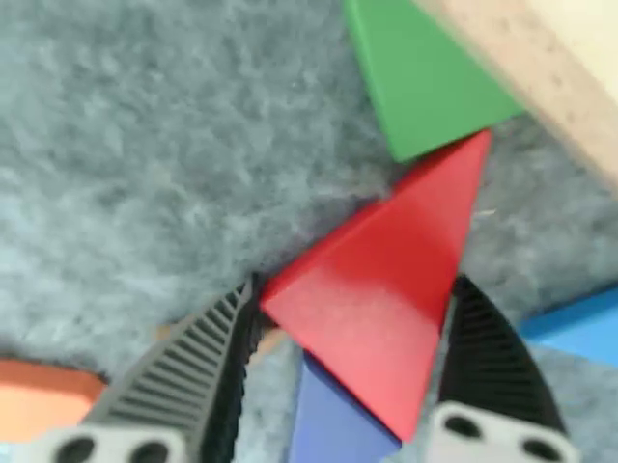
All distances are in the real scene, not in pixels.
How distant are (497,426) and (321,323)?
0.05m

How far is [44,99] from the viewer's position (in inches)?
3.74

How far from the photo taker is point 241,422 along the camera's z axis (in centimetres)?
13.7

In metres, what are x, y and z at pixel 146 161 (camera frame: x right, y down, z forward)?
(-0.037, -0.016, 0.101)

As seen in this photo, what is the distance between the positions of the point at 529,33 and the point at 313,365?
0.296 feet

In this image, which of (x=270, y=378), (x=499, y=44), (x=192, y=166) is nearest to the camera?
(x=499, y=44)

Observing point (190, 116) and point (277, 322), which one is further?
point (277, 322)

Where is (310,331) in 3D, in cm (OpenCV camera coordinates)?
(0.1, 2.5, 11.1)

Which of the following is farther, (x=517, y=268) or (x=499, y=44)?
(x=517, y=268)

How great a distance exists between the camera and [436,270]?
0.11 metres

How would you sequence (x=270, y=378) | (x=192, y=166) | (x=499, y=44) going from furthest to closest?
(x=270, y=378)
(x=192, y=166)
(x=499, y=44)

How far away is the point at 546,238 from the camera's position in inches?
4.40

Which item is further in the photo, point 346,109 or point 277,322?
point 277,322

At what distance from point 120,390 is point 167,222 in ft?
0.13

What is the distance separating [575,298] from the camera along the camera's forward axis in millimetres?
120

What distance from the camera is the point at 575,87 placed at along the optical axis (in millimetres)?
83

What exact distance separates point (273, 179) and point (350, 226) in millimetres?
21

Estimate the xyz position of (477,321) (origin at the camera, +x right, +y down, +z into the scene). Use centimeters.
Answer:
(3.8, 2.0, 9.9)

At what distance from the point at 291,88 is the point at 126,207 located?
0.159ft

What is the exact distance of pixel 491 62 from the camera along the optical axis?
0.08 m

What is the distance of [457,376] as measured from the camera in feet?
0.28

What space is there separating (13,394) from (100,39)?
0.09 metres

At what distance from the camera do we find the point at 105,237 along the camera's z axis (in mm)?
109
